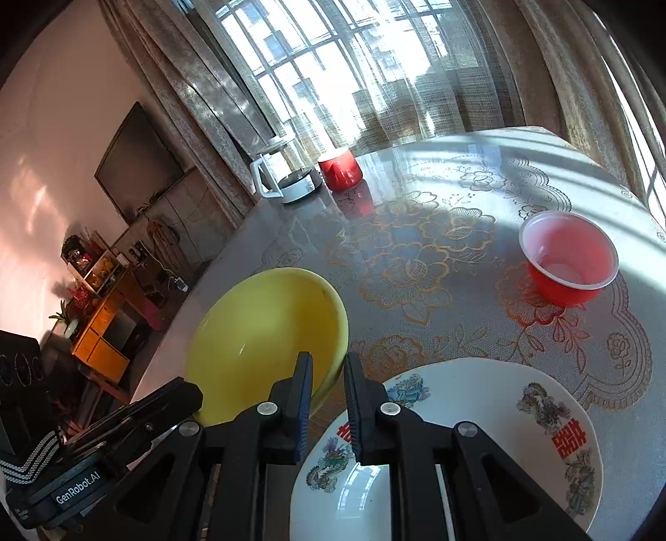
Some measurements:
Along the camera's viewing axis, the point at 391,205 is 428 mm out.
Along the camera's viewing axis, the point at 329,108 is 833 mm out.
Along the camera's viewing axis, the point at 420,338 is 235 mm out.
Along the camera's viewing axis, the point at 229,188 is 1159 mm out.
Along the camera's viewing axis, the point at 412,245 is 332 mm out.
